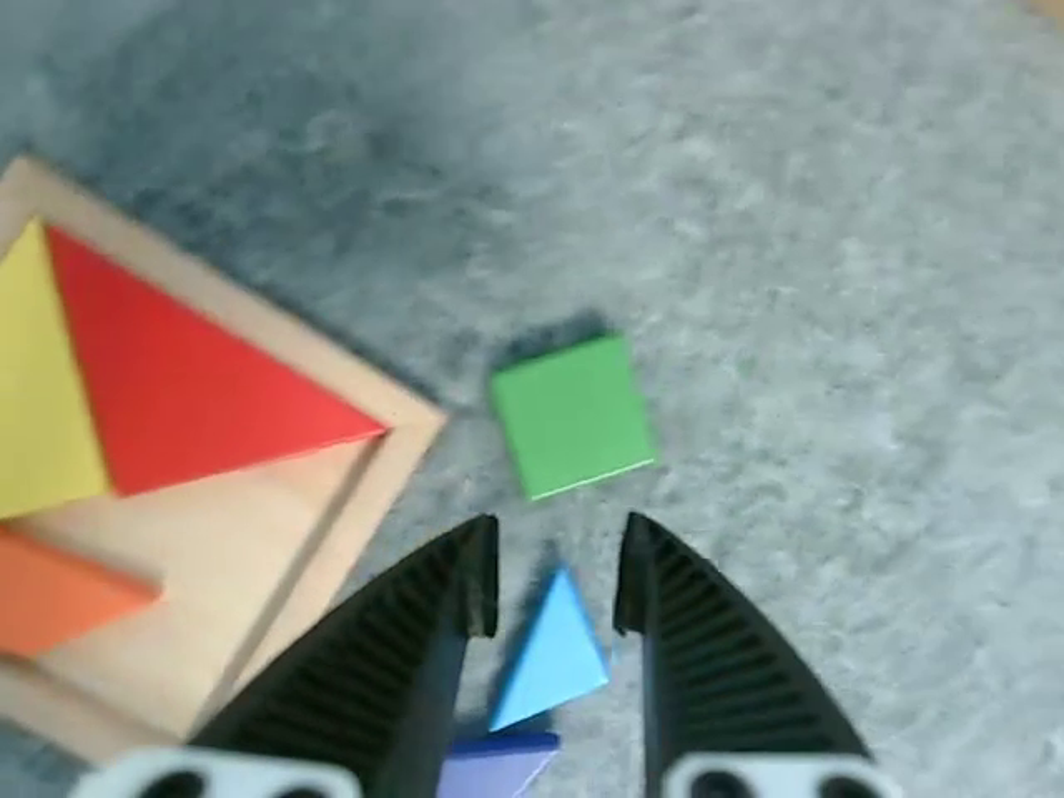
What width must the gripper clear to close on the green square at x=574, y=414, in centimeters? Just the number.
3.7

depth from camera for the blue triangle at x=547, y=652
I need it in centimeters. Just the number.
19.5

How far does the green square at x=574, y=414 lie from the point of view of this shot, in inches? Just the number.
7.6

